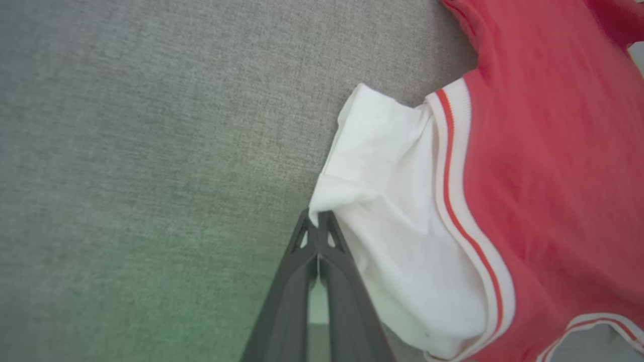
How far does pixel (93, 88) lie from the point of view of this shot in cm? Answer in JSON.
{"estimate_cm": 8.5}
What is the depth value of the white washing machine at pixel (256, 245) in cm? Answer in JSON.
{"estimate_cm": null}
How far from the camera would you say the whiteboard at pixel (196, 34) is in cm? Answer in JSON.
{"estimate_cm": null}
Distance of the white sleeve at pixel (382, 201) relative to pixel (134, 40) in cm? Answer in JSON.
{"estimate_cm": 11.7}
